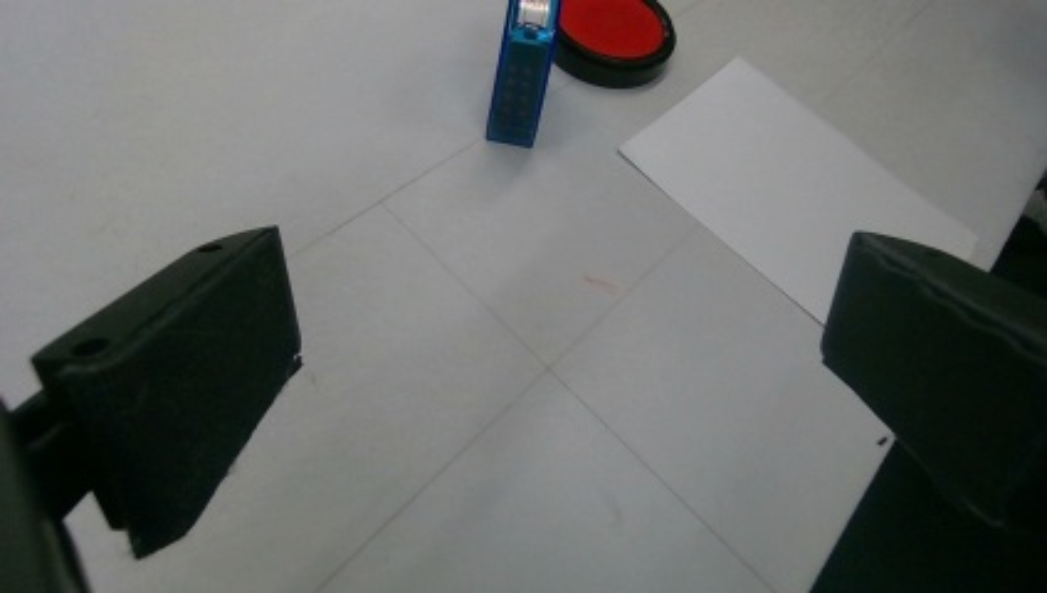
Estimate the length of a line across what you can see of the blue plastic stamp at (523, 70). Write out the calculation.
Real span ≈ 1.7 cm
Opposite edges: (500, 66), (546, 74)
Span in the image = √((546 - 500)² + (74 - 66)²) = 47 px
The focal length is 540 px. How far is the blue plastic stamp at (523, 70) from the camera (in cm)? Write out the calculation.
Depth = focal length × real span / span in the image = 540 × 1.7 / 47 = 19.5 cm
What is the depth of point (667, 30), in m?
0.267
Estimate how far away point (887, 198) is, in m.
0.256
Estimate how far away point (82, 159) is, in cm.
19.4
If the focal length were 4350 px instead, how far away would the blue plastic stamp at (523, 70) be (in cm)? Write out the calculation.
Depth = focal length × real span / span in the image = 4350 × 1.7 / 47 = 157.3 cm
